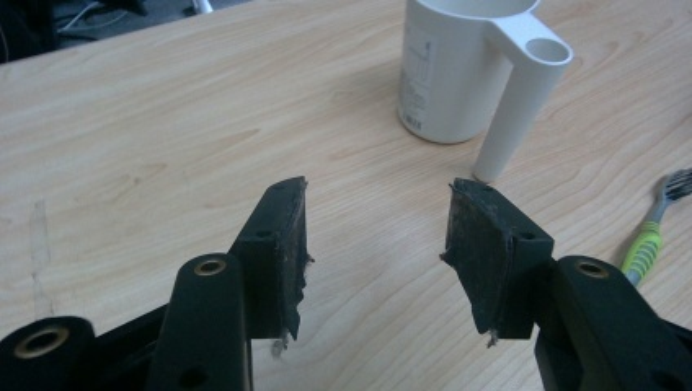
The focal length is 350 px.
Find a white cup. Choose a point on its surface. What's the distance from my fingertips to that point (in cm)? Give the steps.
Where the fingertips would meet: pixel (378, 216), depth: about 11.2 cm
White cup: pixel (487, 61), depth: about 19.7 cm
Ahead = object depth - fingertip depth = 19.7 - 11.2 = 8.5 cm
Right of the fingertips: about 7.0 cm
Down from the fingertips: about -8.2 cm
Straight-line distance = sqrt(ahead^2 + right^2 + down^2) = sqrt(8.5^2 + 7.0^2 + (-8.2)^2) = 13.7 cm
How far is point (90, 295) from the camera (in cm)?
19.8
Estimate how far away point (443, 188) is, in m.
0.239
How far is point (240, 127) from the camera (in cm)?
27.4
